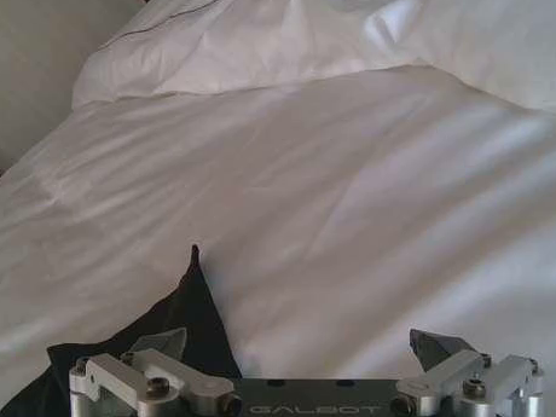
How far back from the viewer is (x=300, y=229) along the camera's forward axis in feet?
1.12

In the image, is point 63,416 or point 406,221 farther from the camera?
point 63,416

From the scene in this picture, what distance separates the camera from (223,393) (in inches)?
4.60

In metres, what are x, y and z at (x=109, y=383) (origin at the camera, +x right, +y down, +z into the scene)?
(-0.048, 0.050, 0.132)

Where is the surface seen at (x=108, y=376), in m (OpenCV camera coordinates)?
(-0.049, 0.048, 0.133)

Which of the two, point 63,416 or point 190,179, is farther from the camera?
point 190,179

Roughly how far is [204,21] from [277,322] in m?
0.56

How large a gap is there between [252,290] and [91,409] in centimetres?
19.2

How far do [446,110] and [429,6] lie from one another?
0.08 meters

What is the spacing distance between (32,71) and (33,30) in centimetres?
26.1

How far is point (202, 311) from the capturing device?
1.135 feet

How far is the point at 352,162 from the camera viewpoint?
0.36m

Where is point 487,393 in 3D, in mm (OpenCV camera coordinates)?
(53, 47, 117)

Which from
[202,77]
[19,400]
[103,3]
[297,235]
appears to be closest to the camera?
[297,235]

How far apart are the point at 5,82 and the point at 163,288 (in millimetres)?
3275

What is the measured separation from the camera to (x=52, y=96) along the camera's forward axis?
3246 mm

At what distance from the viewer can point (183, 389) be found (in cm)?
12.2

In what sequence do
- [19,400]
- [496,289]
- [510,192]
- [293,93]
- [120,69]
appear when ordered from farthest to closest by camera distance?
[120,69]
[293,93]
[19,400]
[510,192]
[496,289]

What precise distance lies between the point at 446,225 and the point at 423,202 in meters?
0.03

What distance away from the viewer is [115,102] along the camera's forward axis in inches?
43.58

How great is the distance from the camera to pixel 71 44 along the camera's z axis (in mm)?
3256

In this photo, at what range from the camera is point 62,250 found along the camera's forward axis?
62.9 cm

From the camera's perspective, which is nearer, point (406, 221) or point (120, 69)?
point (406, 221)
